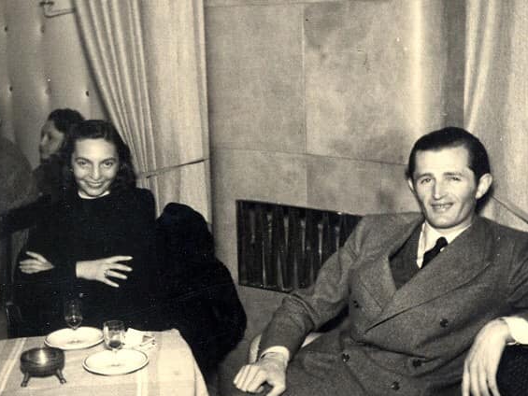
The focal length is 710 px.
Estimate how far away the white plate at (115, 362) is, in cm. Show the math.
Edges: (82, 364), (148, 360)
Real size ~ 20.0 cm
Apparent size = sqrt((148 - 82)**2 + (364 - 360)**2) = 66 px
Depth = focal length * real size / apparent size = 710 * 20.0 / 66 = 215.2 cm
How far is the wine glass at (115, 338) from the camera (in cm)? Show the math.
Edges: (115, 320), (115, 352)
Real size ~ 9.8 cm
Apparent size = 352 - 320 = 32 px
Depth = focal length * real size / apparent size = 710 * 9.8 / 32 = 217.4 cm
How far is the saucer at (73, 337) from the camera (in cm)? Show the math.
Edges: (44, 342), (103, 336)
Real size ~ 19.6 cm
Apparent size = sqrt((103 - 44)**2 + (342 - 336)**2) = 59 px
Depth = focal length * real size / apparent size = 710 * 19.6 / 59 = 235.9 cm
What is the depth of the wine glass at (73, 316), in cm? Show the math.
Edges: (73, 297), (73, 331)
Real size ~ 11.0 cm
Apparent size = 331 - 297 = 34 px
Depth = focal length * real size / apparent size = 710 * 11.0 / 34 = 229.7 cm
